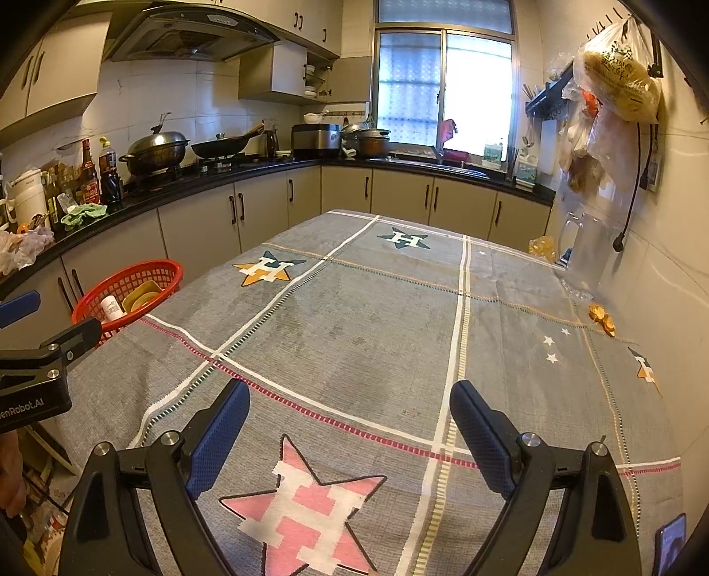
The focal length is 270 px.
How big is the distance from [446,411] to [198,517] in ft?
0.64

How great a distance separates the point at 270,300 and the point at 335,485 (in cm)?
22.2

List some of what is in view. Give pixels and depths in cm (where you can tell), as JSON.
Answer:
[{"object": "clear plastic jug", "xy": [585, 253]}, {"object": "grey tablecloth", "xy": [377, 310], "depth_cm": 30.7}, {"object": "phone", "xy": [669, 545]}, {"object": "yellow wrapper", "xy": [543, 246], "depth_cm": 79.0}, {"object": "basket", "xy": [133, 279], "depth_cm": 37.9}]

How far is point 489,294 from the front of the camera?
1.165 ft

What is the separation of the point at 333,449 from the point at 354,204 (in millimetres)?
1635

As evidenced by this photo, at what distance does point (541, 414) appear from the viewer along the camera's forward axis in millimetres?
186

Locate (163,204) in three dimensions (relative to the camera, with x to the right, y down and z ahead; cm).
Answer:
(-64.5, -35.3, 73.4)

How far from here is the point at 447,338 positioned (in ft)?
0.89

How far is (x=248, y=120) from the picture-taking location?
1478mm

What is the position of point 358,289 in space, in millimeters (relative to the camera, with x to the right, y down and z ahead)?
(12, -21, 345)

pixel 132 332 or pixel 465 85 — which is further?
pixel 465 85

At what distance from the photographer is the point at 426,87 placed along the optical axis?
1.56 metres

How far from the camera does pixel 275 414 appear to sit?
188 millimetres

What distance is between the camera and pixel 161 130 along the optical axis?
0.95m

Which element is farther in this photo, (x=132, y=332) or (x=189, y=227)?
(x=189, y=227)

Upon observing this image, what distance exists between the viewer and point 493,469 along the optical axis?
64mm

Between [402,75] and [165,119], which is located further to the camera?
[402,75]

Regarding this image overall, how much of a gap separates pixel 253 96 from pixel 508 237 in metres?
1.83
